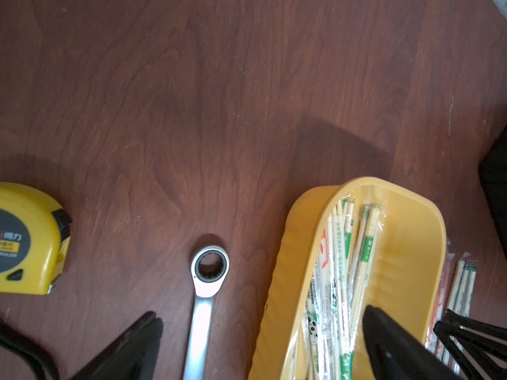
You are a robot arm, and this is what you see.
Prompt: To stretch a string straight from the camera to one object, which needs the longer string, the tape measure near (x=17, y=222) or the silver wrench near (x=206, y=281)?
Response: The silver wrench

Prompt: With a depth crop keeping only points farther than some threshold, which of the silver wrench near (x=206, y=281) or the tape measure near (x=17, y=222) could be kept while the other is removed?
Response: The silver wrench

